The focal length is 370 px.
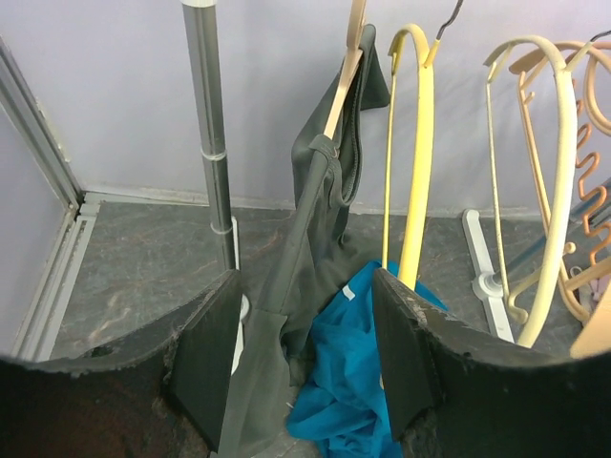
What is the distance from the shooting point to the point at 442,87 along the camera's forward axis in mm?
572

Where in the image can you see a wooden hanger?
(355, 19)

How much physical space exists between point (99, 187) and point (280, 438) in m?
0.577

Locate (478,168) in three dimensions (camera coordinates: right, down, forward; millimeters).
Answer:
(326, -117, 723)

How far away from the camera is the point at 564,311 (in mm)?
730

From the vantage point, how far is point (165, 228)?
2.320 feet

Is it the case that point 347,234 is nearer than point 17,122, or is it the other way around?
point 17,122

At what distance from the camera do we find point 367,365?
545mm

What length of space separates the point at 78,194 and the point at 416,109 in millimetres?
659

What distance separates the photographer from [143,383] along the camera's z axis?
0.062m

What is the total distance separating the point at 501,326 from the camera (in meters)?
0.669

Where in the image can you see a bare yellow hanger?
(419, 172)

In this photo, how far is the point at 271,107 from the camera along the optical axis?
592 millimetres

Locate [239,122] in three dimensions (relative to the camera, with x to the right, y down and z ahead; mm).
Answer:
(-119, -174, 613)

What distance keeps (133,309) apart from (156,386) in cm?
61.3

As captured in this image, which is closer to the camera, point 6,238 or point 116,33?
point 116,33

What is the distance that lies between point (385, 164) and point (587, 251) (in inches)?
21.02

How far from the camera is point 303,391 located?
1.840 ft

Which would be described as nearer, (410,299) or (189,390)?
(189,390)
